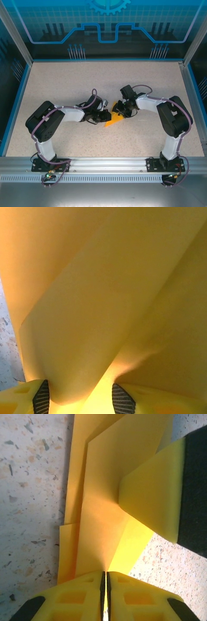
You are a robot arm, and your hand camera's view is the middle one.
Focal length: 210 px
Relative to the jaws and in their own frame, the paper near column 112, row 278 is 9 mm right, 52 mm up and 3 mm back.
